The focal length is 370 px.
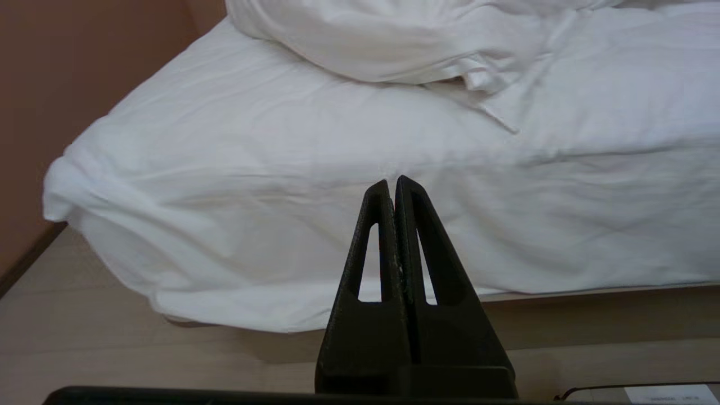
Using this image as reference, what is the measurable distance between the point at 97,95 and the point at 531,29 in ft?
5.596

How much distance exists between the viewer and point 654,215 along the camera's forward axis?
1.479ft

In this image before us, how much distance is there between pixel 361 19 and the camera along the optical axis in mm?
453

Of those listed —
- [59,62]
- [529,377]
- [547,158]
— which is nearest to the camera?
[547,158]

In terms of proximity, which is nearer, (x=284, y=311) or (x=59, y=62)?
(x=284, y=311)

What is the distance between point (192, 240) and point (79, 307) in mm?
787

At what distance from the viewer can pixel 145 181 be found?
47.9 cm

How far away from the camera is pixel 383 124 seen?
451mm

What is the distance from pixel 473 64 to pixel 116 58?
1.812 meters

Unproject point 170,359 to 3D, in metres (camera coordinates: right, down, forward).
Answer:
(-0.451, 0.359, 0.864)

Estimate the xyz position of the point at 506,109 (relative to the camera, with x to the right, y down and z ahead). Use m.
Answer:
(0.167, -0.114, 0.419)

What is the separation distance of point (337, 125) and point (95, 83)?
154.8cm

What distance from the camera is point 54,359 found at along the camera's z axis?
0.907 meters

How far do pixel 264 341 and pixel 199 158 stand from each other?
451 millimetres

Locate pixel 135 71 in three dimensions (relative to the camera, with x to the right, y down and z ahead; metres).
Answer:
(-1.082, -0.662, 1.749)

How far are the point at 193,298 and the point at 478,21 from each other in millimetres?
549

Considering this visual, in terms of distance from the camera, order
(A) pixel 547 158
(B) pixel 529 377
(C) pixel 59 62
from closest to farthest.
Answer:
1. (A) pixel 547 158
2. (B) pixel 529 377
3. (C) pixel 59 62

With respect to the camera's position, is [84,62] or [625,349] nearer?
[625,349]

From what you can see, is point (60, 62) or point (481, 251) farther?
point (60, 62)

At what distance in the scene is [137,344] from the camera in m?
0.905

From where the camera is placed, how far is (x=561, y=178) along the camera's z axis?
432 millimetres

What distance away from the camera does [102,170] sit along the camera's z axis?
0.486 m

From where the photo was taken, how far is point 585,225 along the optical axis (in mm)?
464
